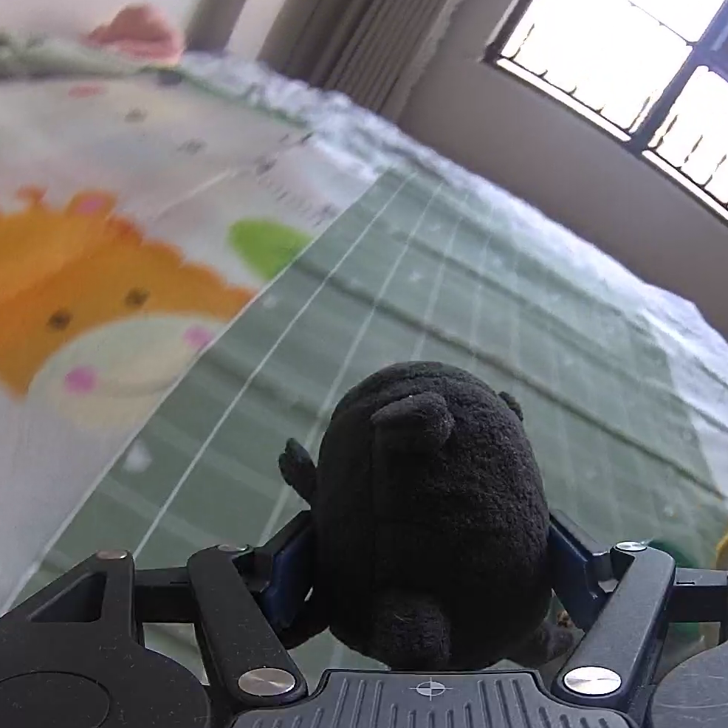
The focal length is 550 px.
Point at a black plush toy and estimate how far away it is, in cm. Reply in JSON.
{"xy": [424, 495], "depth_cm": 10.6}
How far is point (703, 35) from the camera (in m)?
1.645
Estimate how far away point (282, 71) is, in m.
1.759
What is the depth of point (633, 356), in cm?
77.5
